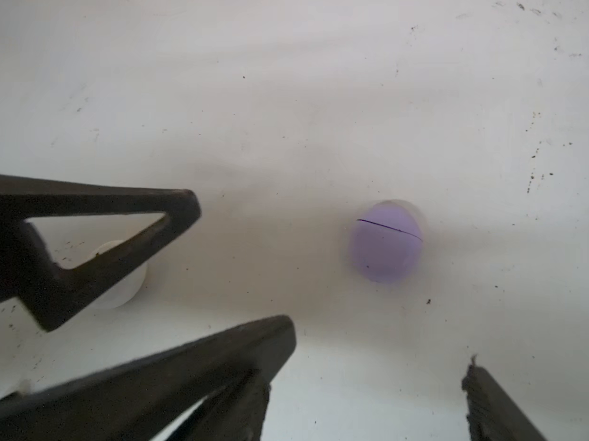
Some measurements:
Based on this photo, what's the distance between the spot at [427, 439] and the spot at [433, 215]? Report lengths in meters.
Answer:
0.127 m.
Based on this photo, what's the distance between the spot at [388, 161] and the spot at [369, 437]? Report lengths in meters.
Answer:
0.174 m.
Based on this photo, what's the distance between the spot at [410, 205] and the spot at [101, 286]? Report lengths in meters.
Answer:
0.182 m.
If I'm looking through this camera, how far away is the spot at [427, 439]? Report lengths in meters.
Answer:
0.173 m.
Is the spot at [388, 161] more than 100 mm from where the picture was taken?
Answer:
Yes.
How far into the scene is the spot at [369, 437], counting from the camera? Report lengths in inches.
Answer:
7.3 in.
